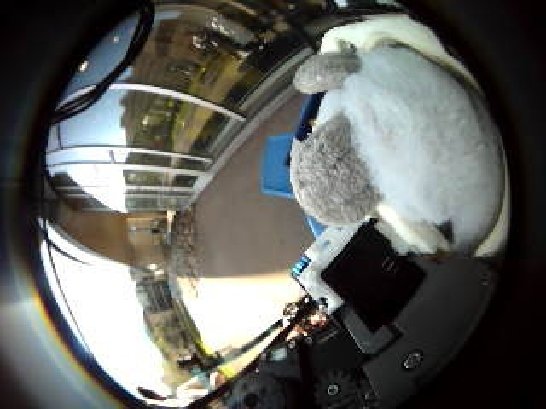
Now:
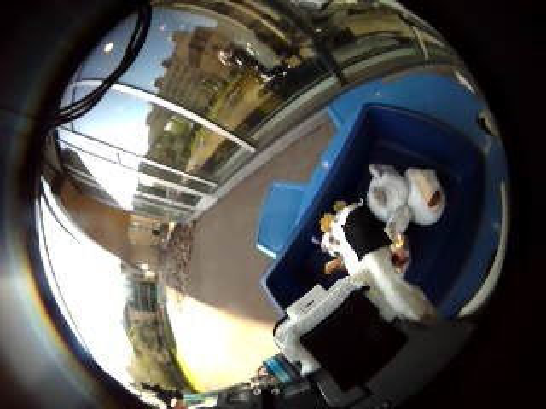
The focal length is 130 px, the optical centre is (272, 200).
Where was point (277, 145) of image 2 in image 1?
[264, 112]
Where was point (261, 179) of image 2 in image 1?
[254, 145]
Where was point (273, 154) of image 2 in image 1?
[262, 121]
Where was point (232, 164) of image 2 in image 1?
[225, 135]
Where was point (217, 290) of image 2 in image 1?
[230, 259]
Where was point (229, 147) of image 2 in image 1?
[217, 123]
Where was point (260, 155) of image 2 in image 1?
[249, 124]
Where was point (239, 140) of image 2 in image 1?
[228, 111]
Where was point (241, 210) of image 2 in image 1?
[239, 178]
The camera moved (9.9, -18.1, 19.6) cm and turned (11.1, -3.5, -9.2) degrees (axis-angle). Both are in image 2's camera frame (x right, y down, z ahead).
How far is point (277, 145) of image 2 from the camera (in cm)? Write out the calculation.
Same point in image 1: (264, 112)
Lens distortion: too large to triangulate
Depth by eye ~ 152.1 cm
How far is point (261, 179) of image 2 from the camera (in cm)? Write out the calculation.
Same point in image 1: (254, 145)
Lens distortion: small
With the camera's turn undone = (254, 145) rotated by (-11.1, 3.5, 9.2) degrees = (269, 171)
Shift in x = 269 - 261 = 8 px, too small to triangulate
Depth by eye ~ 176.1 cm
